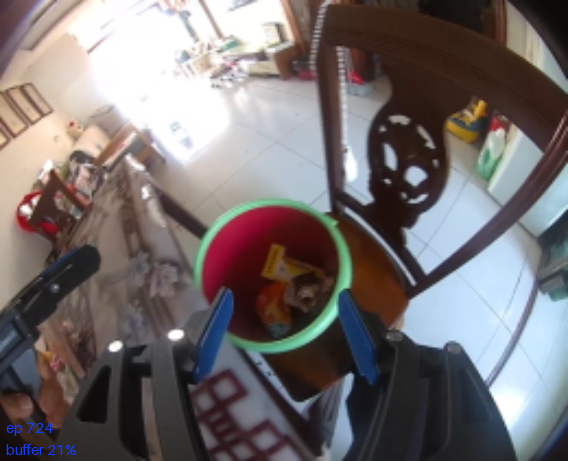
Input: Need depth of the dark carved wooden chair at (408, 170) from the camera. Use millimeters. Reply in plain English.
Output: About 311 mm from the camera.
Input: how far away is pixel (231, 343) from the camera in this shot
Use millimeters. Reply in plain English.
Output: Approximately 243 mm.
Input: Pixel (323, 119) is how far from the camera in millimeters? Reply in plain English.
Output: Approximately 384 mm.
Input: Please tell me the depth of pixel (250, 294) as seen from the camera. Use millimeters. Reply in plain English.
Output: I'd estimate 495 mm.
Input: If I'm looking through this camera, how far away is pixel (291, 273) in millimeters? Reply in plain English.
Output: Depth: 461 mm.
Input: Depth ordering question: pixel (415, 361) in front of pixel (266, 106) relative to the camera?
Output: Yes.
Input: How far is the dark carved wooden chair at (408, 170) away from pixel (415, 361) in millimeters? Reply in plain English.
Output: Around 341 mm, point to point.
